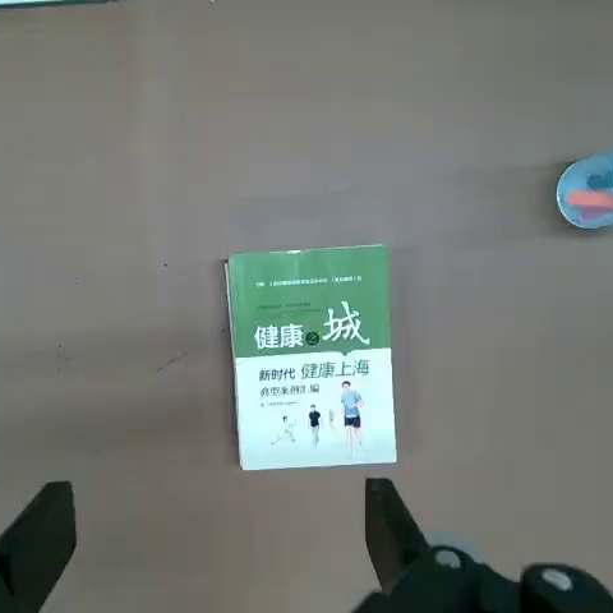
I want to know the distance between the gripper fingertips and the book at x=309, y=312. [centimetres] roughly 39.6 centimetres
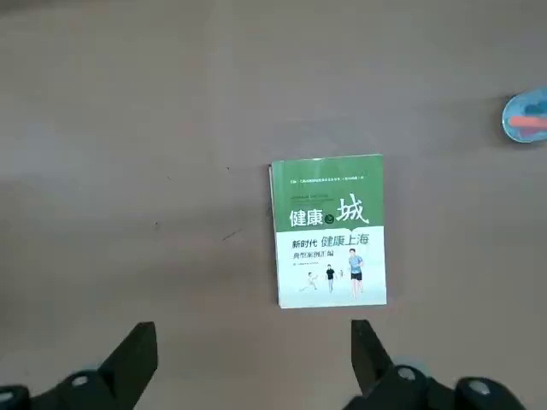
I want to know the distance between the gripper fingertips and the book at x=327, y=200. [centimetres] roughly 38.5 centimetres
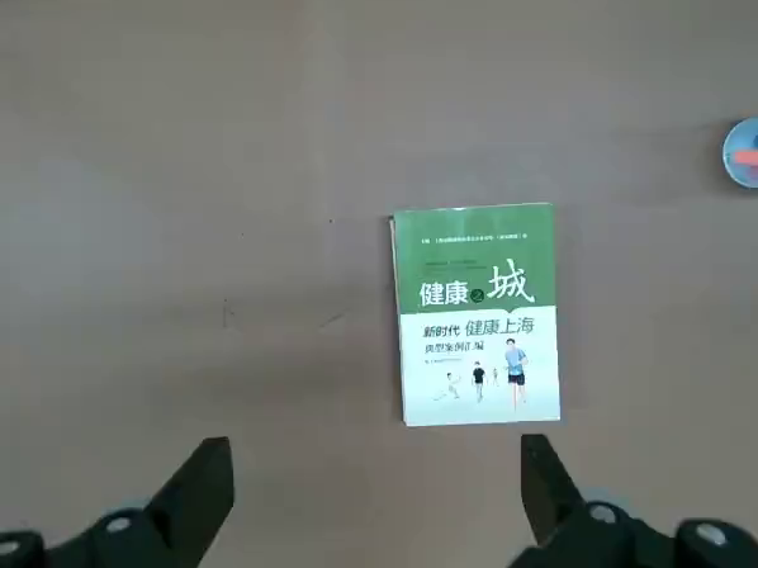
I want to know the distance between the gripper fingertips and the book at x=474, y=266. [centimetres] roughly 39.4 centimetres
